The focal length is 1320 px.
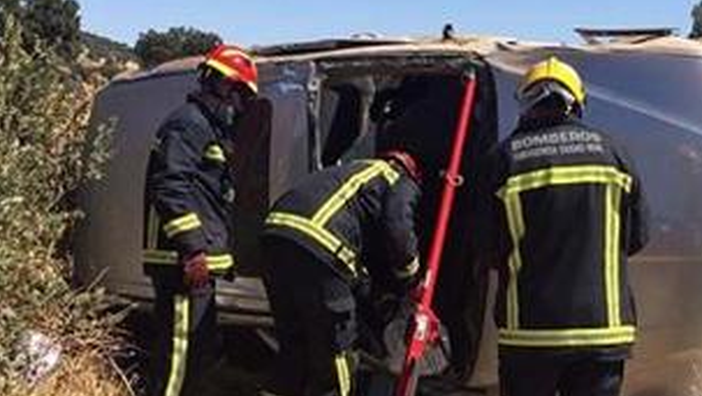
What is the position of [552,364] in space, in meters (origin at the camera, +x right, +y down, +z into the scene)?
(0.70, 0.58, 4.53)

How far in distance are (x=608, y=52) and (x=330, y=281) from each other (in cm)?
148

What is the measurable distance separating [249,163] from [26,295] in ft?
5.41

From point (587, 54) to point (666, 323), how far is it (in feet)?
3.81

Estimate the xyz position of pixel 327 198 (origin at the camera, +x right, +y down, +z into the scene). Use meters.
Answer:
(-0.09, 0.00, 5.53)

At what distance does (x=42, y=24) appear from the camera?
6774 mm

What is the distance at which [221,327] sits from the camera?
6.51 meters

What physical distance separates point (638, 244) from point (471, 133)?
119cm

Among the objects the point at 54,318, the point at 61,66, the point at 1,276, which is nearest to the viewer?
the point at 1,276

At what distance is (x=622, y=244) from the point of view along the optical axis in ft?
15.0

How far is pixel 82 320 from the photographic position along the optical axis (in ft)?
18.3

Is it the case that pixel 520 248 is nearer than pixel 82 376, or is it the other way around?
pixel 520 248

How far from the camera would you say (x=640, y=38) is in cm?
576

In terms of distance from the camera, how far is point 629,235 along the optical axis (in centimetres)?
463

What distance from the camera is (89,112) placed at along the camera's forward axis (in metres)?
6.98

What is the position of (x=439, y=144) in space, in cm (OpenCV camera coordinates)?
(39, -24, 591)

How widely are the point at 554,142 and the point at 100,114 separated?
2.96 meters

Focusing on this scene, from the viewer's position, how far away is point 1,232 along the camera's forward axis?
4.51 metres

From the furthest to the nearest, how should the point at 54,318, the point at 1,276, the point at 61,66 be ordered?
the point at 61,66
the point at 54,318
the point at 1,276

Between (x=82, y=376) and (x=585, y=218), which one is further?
(x=82, y=376)

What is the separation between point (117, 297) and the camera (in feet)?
21.5

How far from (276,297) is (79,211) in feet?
3.71
